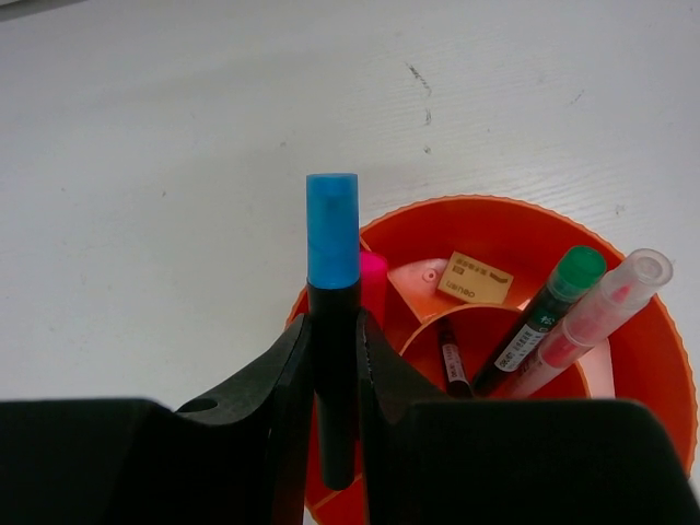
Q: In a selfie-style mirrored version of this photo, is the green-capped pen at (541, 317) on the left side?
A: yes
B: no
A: A: yes
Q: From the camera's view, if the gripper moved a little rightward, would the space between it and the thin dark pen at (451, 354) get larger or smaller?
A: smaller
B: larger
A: A: smaller
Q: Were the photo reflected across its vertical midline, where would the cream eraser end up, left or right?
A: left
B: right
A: A: left
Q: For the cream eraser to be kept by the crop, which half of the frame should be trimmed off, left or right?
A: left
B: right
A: A: left
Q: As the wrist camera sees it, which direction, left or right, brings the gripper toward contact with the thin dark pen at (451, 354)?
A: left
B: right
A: B: right
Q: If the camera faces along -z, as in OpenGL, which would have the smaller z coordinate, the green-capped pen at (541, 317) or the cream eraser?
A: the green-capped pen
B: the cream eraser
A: B: the cream eraser
